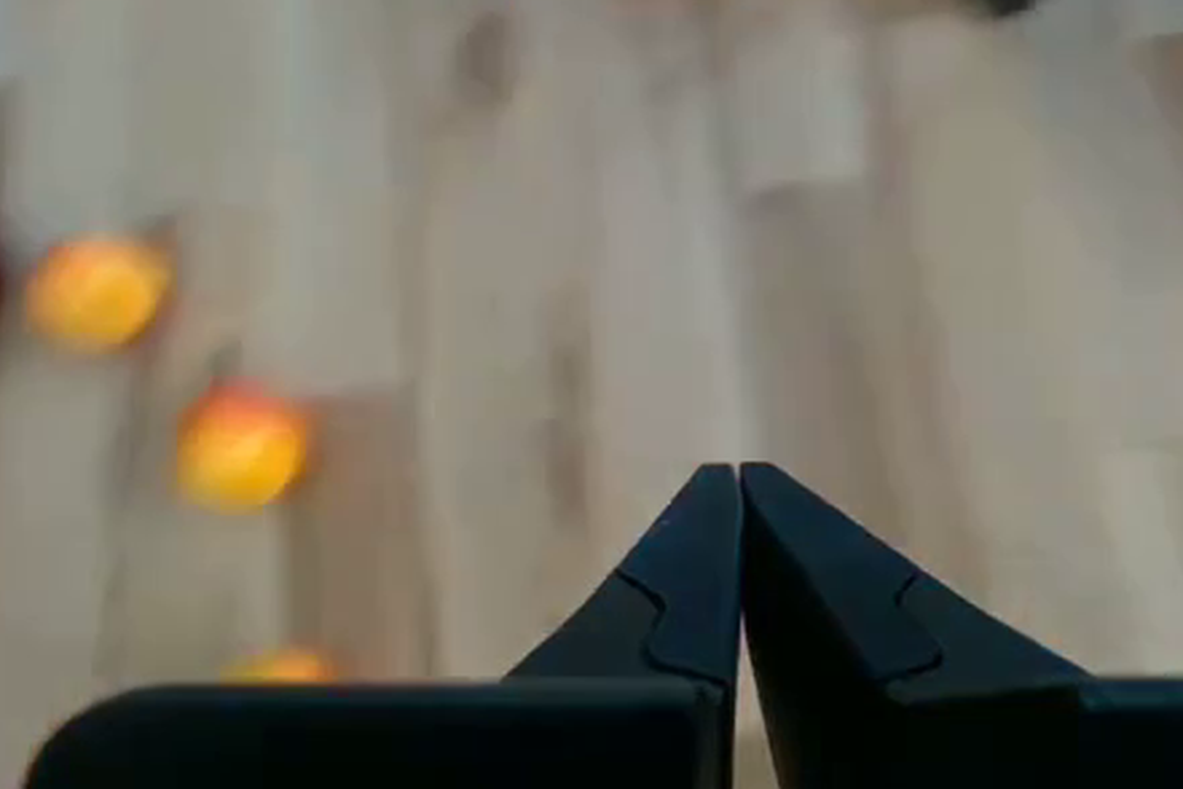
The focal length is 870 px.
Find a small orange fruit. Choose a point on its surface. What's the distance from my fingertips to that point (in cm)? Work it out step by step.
Where the fingertips would meet: pixel (751, 491), depth ≈ 10.9 cm
Small orange fruit: pixel (103, 275), depth ≈ 23.5 cm
Forward = object depth − fingertip depth = 23.5 − 10.9 = 12.6 cm
Right of the fingertips ≈ -16.4 cm
Down from the fingertips ≈ -3.7 cm
Distance = √(forward² + right² + down²) = √(12.6² + (-16.4)² + (-3.7)²) = 21.0 cm
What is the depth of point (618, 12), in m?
0.272
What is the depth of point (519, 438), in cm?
23.9
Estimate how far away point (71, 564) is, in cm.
23.8
